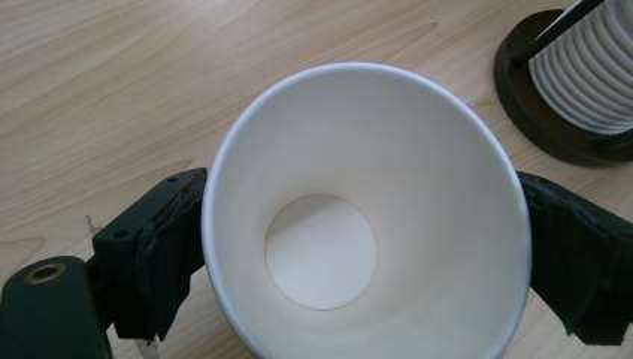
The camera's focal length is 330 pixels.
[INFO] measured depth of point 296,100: 3.2 inches.
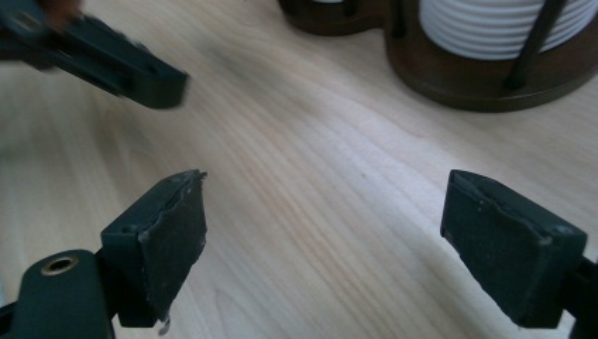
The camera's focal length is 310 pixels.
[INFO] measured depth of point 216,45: 9.4 inches.
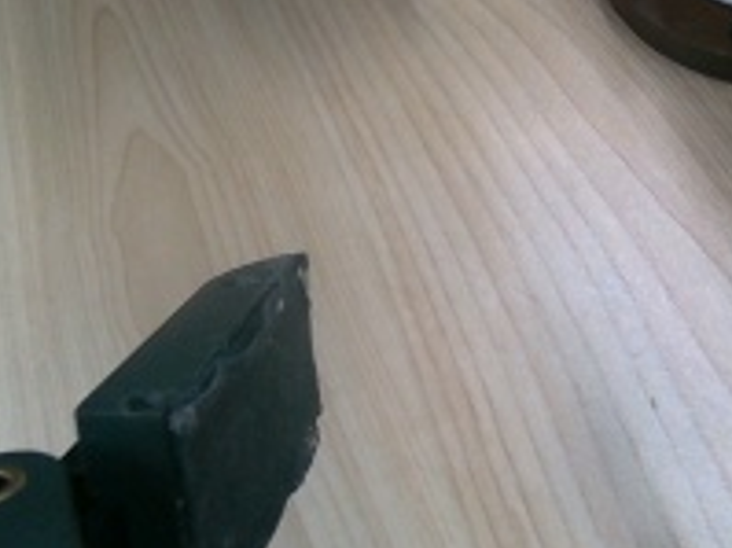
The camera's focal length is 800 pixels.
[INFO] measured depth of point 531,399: 7.1 inches.
